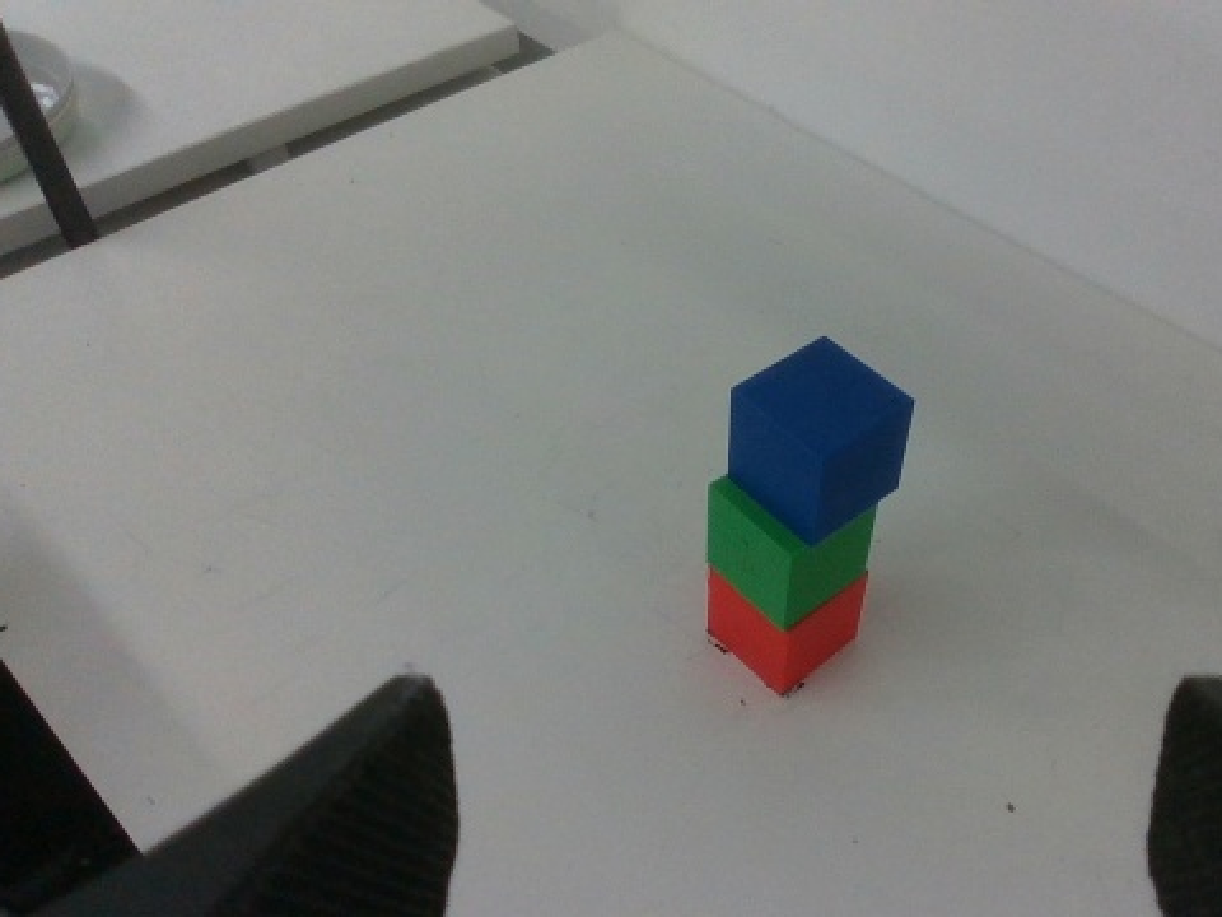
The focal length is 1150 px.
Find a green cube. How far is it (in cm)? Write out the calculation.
Pixel: (785, 571)
Endpoints: (709, 544), (859, 575)
Size in pixels = sqrt((859 - 709)**2 + (575 - 544)**2) = 153 px
Real size ~ 6.5 cm
Depth = focal length * real size / size in pixels = 1150 * 6.5 / 153 = 48.9 cm
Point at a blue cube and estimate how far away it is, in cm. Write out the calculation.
Pixel: (821, 411)
Endpoints: (753, 378), (884, 495)
Size in pixels = sqrt((884 - 753)**2 + (495 - 378)**2) = 176 px
Real size ~ 6.9 cm
Depth = focal length * real size / size in pixels = 1150 * 6.9 / 176 = 45.1 cm
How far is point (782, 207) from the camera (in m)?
0.764
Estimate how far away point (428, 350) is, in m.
0.653
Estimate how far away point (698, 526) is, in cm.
57.8
